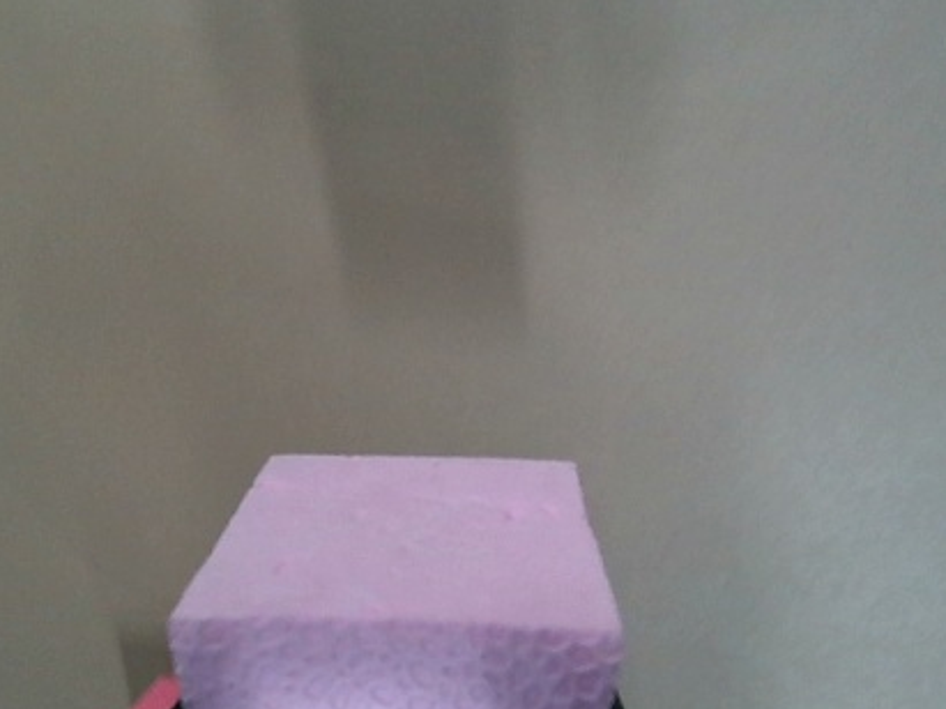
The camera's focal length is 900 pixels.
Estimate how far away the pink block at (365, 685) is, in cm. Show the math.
Actual size ≈ 5.8 cm
Edges: (182, 685), (613, 685)
Apparent size = 613 − 182 = 431 px
Depth = focal length × actual size ÷ apparent size = 900 × 5.8 ÷ 431 = 12.1 cm
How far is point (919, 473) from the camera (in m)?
0.287
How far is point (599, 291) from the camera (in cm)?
29.7
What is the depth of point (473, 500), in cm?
15.4
